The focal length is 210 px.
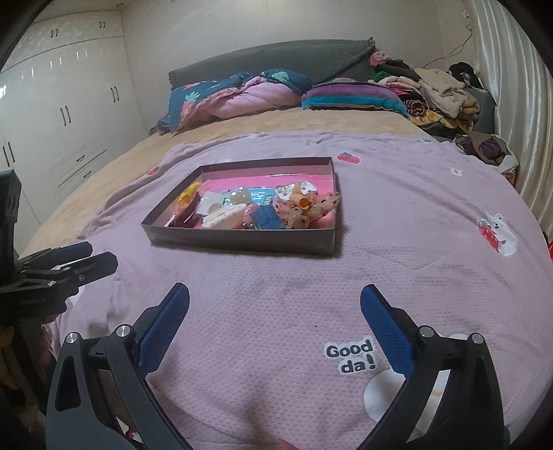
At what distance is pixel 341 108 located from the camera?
3.368 ft

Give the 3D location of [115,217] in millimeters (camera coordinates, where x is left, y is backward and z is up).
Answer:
(397, -420, 23)

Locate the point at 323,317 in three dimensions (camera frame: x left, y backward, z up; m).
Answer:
(-0.048, -0.190, -0.088)

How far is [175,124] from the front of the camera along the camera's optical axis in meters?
1.22

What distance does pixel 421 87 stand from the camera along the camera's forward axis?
3.481ft

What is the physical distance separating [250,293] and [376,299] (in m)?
0.16

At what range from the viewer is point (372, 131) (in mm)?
655

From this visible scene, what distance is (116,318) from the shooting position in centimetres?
20.6

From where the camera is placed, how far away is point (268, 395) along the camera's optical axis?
0.451ft

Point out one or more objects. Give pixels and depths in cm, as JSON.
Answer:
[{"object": "blue clip", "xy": [264, 218], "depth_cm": 26.7}]

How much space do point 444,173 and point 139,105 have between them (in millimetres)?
3257

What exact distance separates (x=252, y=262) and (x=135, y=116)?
304.5cm

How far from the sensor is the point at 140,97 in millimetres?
2041

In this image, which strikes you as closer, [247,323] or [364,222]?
[247,323]

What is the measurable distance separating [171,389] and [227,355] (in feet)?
0.24

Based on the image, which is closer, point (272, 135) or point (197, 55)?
point (272, 135)

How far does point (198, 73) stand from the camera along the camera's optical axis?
171.2 cm
